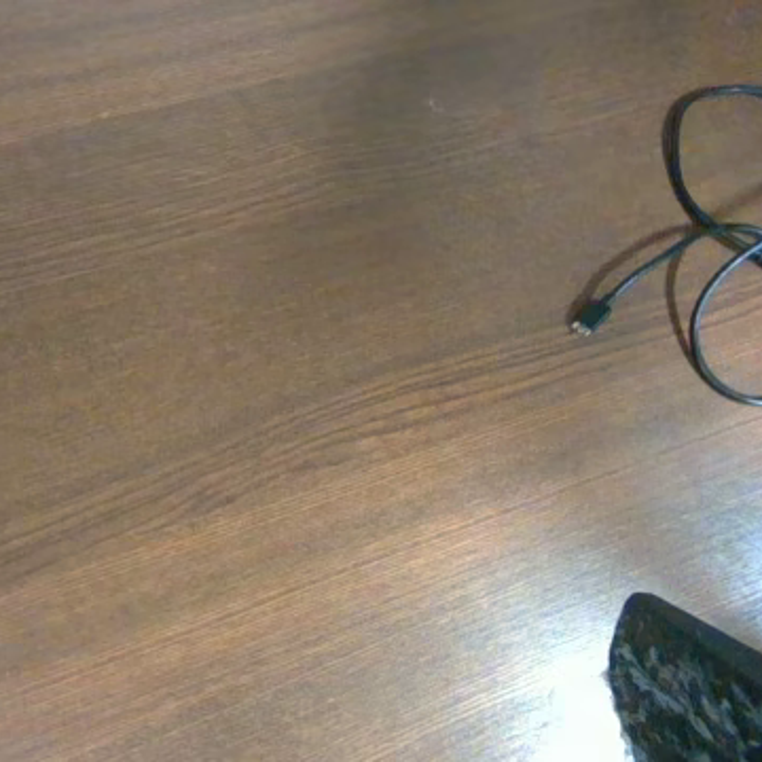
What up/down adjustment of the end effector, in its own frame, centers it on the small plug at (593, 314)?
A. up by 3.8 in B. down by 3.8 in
B
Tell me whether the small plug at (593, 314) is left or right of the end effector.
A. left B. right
B
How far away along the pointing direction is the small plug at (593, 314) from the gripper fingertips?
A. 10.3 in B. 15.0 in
B
